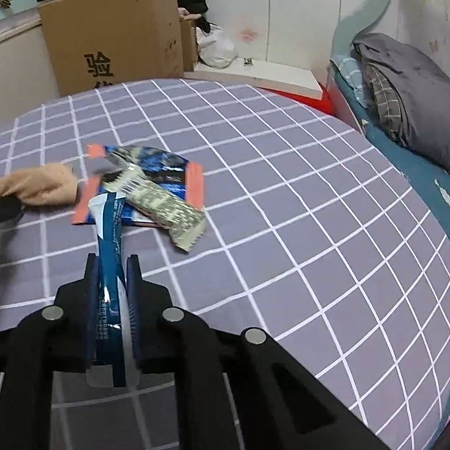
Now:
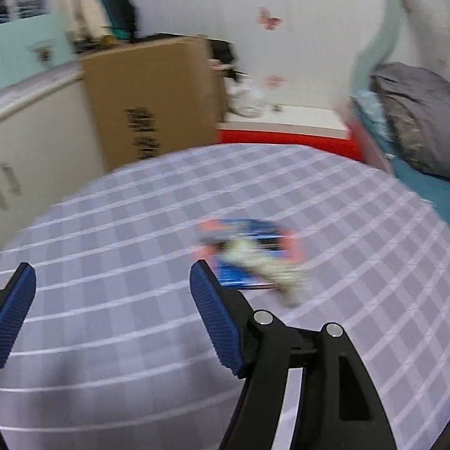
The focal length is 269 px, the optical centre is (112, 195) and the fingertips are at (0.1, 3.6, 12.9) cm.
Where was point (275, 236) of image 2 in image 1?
[172, 169]
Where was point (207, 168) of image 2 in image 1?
[132, 100]
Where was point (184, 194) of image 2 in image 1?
[96, 125]
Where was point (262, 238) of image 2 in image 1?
[156, 170]
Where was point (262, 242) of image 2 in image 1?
[154, 175]
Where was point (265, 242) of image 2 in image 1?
[158, 175]
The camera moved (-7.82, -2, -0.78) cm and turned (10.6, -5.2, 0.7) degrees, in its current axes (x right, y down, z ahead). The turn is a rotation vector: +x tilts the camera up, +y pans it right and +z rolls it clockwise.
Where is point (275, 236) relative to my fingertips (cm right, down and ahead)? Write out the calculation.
In image 1: (172, 169)
Lens distortion: too large to triangulate
Depth by eye ≈ 20.6 cm
Right of the camera ≈ 14.5 cm
Down from the camera ≈ 3.7 cm
From the fingertips = (right, down, depth) - fingertips = (14.5, 3.7, 20.6) - (0.1, 3.6, 12.9) = (14.4, 0.1, 7.7) cm
Between the fingers? no
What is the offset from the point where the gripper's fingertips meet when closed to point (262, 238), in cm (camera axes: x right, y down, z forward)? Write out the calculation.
In image 1: (156, 170)
Lens distortion: too large to triangulate
Depth by eye ≈ 20.8 cm
Right of the camera ≈ 13.1 cm
Down from the camera ≈ 3.8 cm
From the fingertips = (right, down, depth) - fingertips = (13.1, 3.8, 20.8) - (0.1, 3.6, 12.9) = (13.0, 0.2, 7.9) cm
Between the fingers? no
